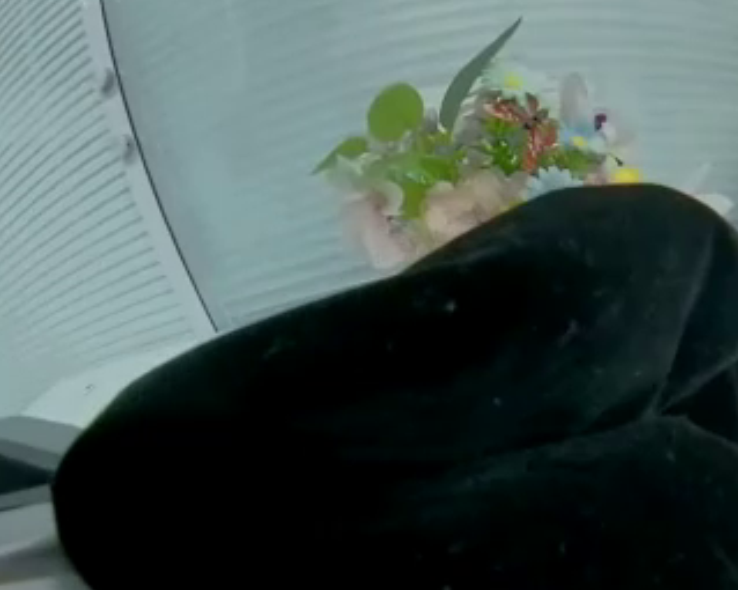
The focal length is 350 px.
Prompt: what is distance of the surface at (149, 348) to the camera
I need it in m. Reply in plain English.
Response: I'd say 0.523m.

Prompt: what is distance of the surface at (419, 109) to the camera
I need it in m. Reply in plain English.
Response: I'd say 0.214m.

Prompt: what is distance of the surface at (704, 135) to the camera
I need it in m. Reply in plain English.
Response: I'd say 0.329m.

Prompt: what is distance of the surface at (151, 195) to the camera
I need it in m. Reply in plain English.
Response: I'd say 0.441m.

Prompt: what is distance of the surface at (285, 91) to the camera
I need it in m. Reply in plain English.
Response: I'd say 0.395m.

